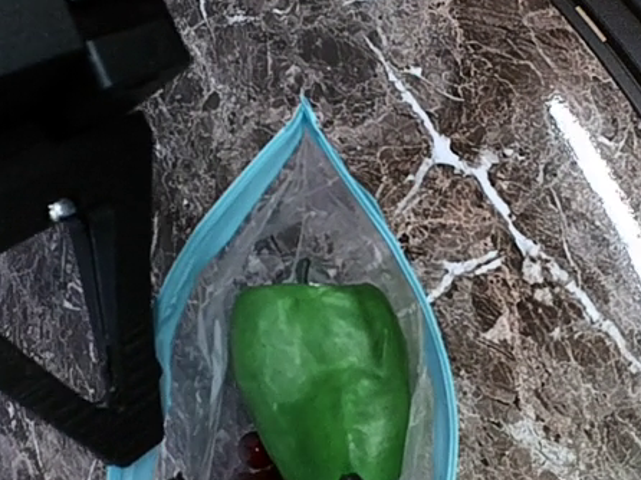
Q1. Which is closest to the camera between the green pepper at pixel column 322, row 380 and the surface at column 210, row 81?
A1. green pepper at pixel column 322, row 380

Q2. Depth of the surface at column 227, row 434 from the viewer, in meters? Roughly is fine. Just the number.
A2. 0.28

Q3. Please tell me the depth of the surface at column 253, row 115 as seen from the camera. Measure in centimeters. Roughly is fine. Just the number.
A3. 33

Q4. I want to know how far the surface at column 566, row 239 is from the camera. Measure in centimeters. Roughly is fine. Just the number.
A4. 24

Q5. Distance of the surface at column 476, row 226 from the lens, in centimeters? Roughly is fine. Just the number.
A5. 26

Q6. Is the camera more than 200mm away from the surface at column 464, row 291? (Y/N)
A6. Y

